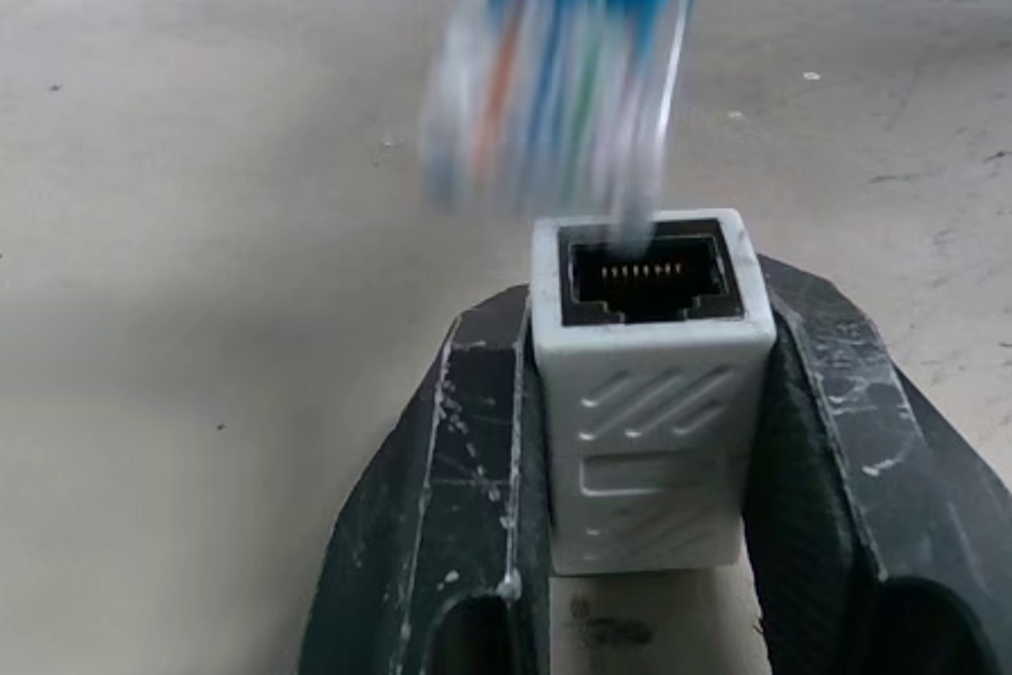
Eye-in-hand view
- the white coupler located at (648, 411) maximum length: 3cm
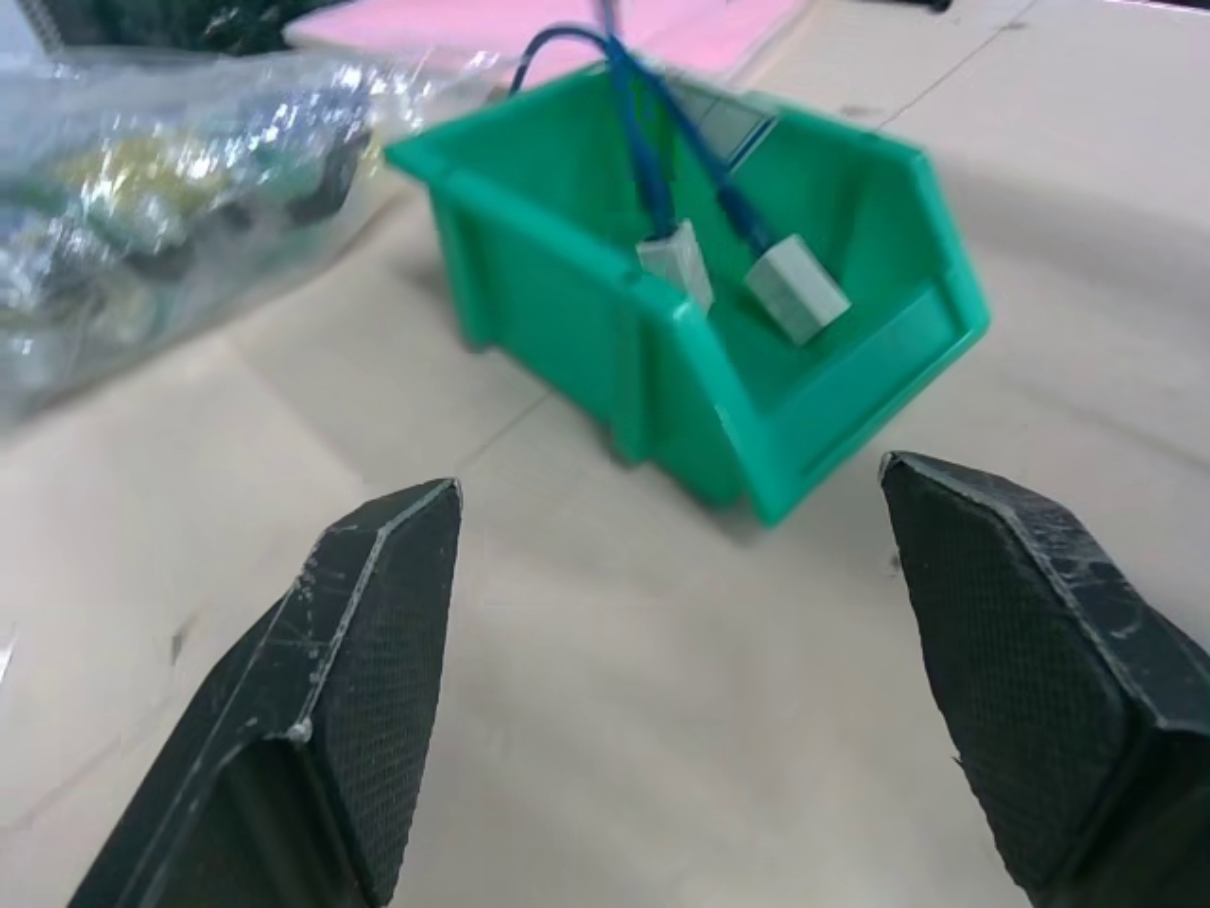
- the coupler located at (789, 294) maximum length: 3cm
